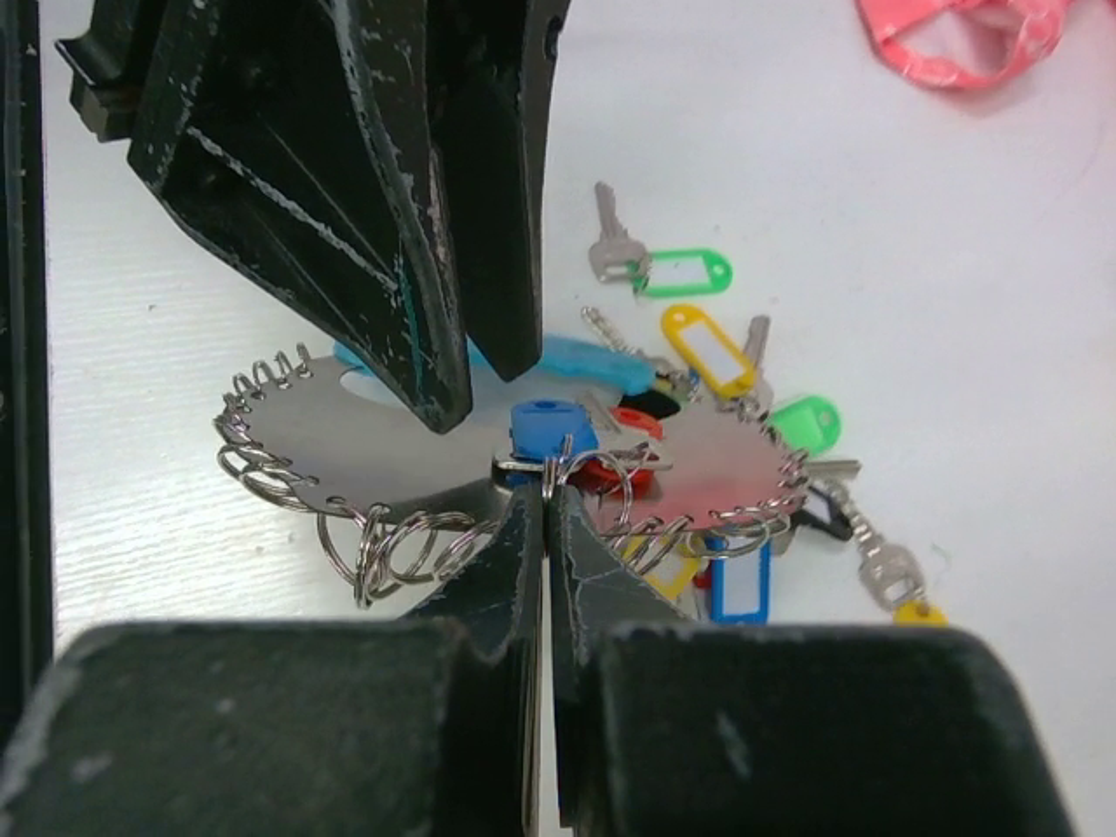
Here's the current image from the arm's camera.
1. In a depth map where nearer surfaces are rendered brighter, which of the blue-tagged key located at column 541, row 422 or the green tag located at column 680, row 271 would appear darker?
The green tag
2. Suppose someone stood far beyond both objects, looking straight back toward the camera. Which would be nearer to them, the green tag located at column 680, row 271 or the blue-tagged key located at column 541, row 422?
The green tag
